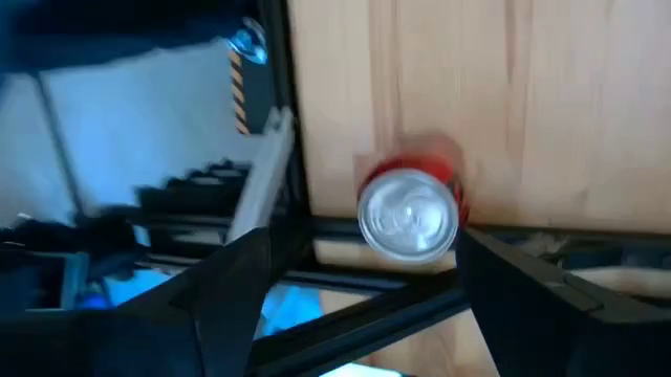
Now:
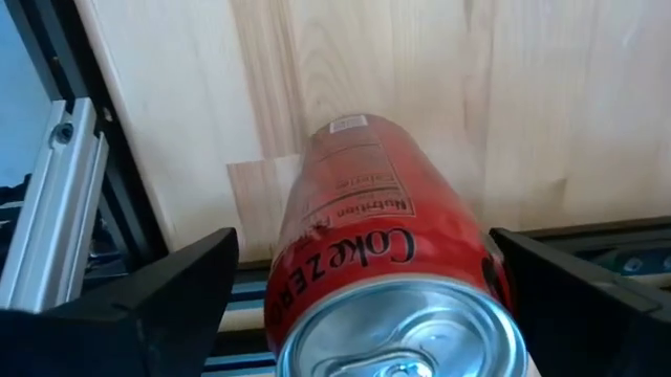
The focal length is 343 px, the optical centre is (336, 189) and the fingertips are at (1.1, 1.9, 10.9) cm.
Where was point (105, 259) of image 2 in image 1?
[277, 204]
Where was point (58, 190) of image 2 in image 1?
[270, 155]
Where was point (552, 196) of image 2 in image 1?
[575, 203]
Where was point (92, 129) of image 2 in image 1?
[289, 126]
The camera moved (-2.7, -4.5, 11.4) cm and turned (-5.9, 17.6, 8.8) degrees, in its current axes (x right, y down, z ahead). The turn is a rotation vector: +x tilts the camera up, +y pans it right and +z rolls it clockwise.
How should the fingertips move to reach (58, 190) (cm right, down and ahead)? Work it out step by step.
In image 1: (270, 155)
Lens distortion: small
With the camera's turn undone = (270, 155) rotated by (5.9, -17.6, -8.8) degrees = (140, 133)
Parallax in x = 140 - 58 = 82 px
Pixels from centre = 140 - 336 = -196 px
Depth = (focal length * move right - pixels from centre * move ahead) / parallax = (343 * (-2.7) - (-196) * 11.4) / 82 = (-926.1 - (-2234.4)) / 82 = 1308.3 / 82 = 16.0 cm
Right of the camera: about -13.2 cm
Down from the camera: about 0.0 cm
Offset = (right, down, depth) - fingertips = (-13.2, 0.0, 16.0) - (1.1, 1.9, 10.9) = (-14.3, -1.9, 5.1) cm
Between the fingers? no
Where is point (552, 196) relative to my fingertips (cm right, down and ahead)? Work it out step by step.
In image 1: (575, 203)
Lens distortion: small
With the camera's turn undone = (575, 203) rotated by (5.9, -17.6, -8.8) degrees = (441, 144)
Parallax in x = 441 - 552 = -111 px
Pixels from centre = 441 - 336 = 105 px
Depth = (focal length * move right - pixels from centre * move ahead) / parallax = (343 * (-2.7) - 105 * 11.4) / (-111) = (-926.1 - 1197) / (-111) = -2123.1 / (-111) = 19.1 cm
Right of the camera = (x - centre x) * depth / focal length = (552 - 336) * 19.1 / 343 = 12.0 cm
Down from the camera = (y - centre y) * depth / focal length = (196 - 189) * 19.1 / 343 = 0.4 cm
Offset = (right, down, depth) - fingertips = (12.0, 0.4, 19.1) - (1.1, 1.9, 10.9) = (10.9, -1.5, 8.2) cm
Between the fingers? no
